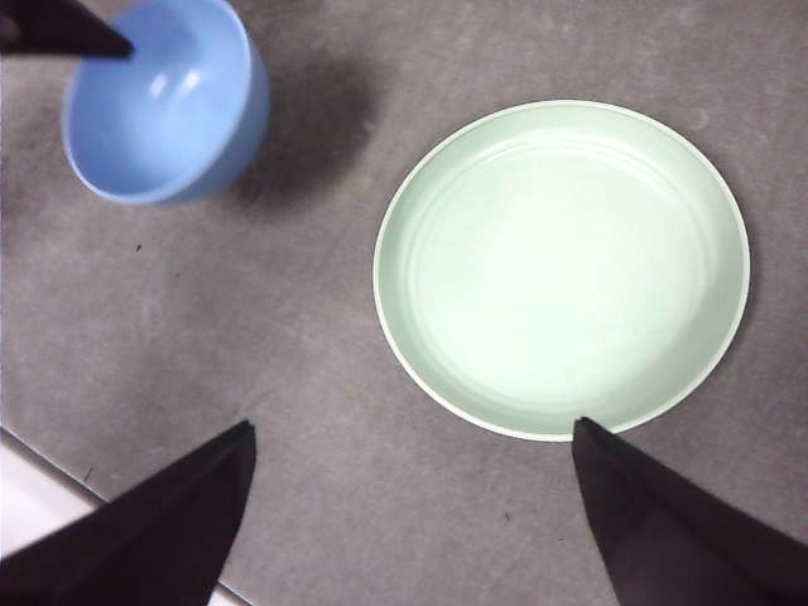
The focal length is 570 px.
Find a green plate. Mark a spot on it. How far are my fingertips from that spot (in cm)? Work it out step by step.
Where the fingertips would meet: at (418, 437), depth: about 12.3 cm
Green plate: at (562, 258), depth: about 33.5 cm
Ahead = object depth - fingertip depth = 33.5 - 12.3 = 21.2 cm
Right of the fingertips: about 8.6 cm
Down from the fingertips: about -5.5 cm
Distance = sqrt(ahead^2 + right^2 + down^2) = sqrt(21.2^2 + 8.6^2 + (-5.5)^2) = 23.5 cm
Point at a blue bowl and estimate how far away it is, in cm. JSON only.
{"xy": [164, 125], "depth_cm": 39.4}
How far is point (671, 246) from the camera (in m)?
0.321
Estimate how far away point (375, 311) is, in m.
0.358
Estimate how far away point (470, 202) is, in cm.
35.9
